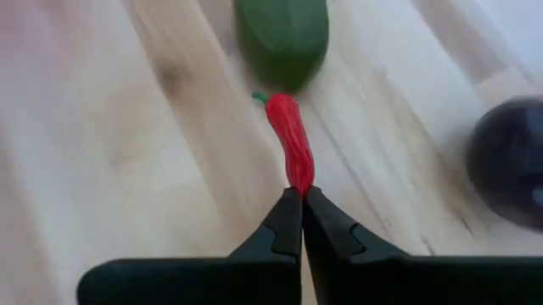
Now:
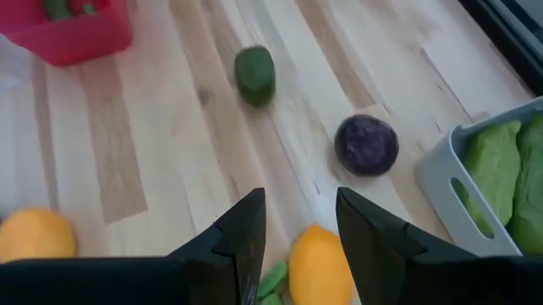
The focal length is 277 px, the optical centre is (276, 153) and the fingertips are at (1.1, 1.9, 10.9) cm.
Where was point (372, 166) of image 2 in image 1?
out of view
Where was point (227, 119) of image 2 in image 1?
[226, 121]
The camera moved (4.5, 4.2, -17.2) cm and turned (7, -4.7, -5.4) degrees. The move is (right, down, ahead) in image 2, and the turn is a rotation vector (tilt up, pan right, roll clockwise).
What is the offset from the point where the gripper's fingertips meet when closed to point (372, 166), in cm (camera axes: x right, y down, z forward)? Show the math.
Match in image 1: out of view, so can't triangulate
Depth ~ 27.0 cm
Right of the camera = (x - centre x) * depth / focal length = (372 - 276) * 27.0 / 277 = 9.4 cm
Down from the camera = (y - centre y) * depth / focal length = (166 - 153) * 27.0 / 277 = 1.3 cm
From the fingertips = (right, down, depth) - fingertips = (9.4, 1.3, 27.0) - (1.1, 1.9, 10.9) = (8.3, -0.6, 16.1) cm
Would closing now pinch that exact spot? no
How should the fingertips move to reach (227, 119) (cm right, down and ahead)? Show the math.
Match in image 1: (226, 121)
Lens distortion: small
Corrected for the turn = (226, 121) rotated by (-7, 4.7, 5.4) degrees = (251, 152)
Disparity in y = 152 - 119 = 33 px
Pixels from centre = 152 - 153 = -1 px
Depth = (focal length * move down - pixels from centre * move ahead) / disparity = (277 * 4.2 - (-1) * (-17.2)) / 33 = (1163.4 - 17.2) / 33 = 1146.2 / 33 = 34.7 cm
Right of the camera ~ -6.1 cm
Down from the camera ~ -4.4 cm
From the fingertips = (right, down, depth) - fingertips = (-6.1, -4.4, 34.7) - (1.1, 1.9, 10.9) = (-7.2, -6.3, 23.8) cm
Would closing now pinch that exact spot? no
